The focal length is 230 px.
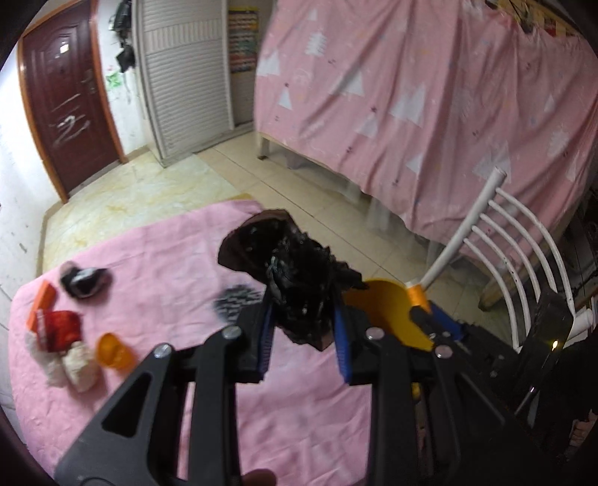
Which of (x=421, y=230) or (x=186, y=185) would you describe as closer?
(x=421, y=230)

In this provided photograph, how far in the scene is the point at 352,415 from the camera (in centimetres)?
16.0

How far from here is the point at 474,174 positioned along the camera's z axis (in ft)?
2.770

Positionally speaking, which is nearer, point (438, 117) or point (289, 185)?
point (438, 117)

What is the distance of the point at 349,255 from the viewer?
4.051 ft

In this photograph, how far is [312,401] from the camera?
0.548 ft

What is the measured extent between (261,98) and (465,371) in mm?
1742

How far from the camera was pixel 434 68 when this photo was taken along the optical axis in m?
0.708

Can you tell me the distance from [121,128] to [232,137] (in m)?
1.242

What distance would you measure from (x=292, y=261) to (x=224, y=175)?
5.675 feet

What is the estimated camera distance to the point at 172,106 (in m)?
1.435

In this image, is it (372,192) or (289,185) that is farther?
(289,185)

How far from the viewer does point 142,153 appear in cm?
193.1

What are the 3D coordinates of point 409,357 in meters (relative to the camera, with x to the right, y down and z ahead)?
(0.036, 0.041, 0.064)

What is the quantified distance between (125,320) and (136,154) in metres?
2.516

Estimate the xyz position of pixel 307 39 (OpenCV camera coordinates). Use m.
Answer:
(0.031, -1.163, 0.987)

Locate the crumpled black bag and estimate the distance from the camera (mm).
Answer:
(295, 276), 102 mm

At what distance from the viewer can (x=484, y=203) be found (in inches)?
14.47
